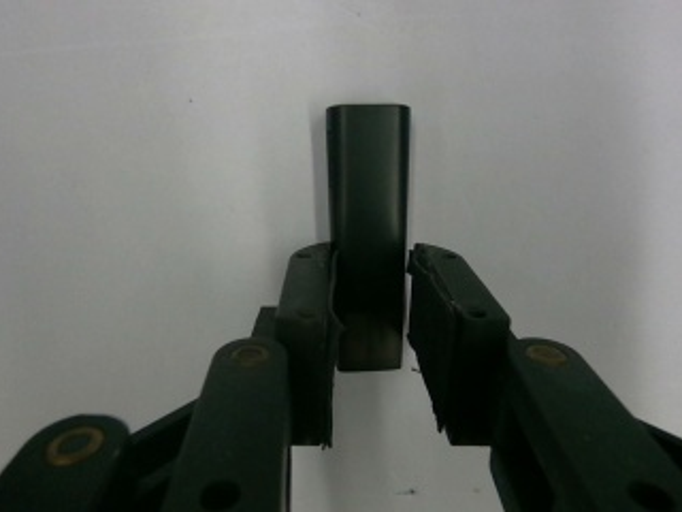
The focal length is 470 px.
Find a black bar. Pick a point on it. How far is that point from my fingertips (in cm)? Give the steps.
Where the fingertips would meet: at (370, 282), depth ≈ 11.2 cm
Black bar: at (367, 126), depth ≈ 8.5 cm
Forward = object depth - fingertip depth = 8.5 - 11.2 = -2.7 cm
Right of the fingertips ≈ -0.3 cm
Down from the fingertips ≈ -3.0 cm
Total distance = sqrt(forward^2 + right^2 + down^2) = sqrt((-2.7)^2 + (-0.3)^2 + (-3.0)^2) = 4.0 cm
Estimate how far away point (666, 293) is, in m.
0.121
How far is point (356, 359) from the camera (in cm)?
9.6
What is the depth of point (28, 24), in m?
0.101
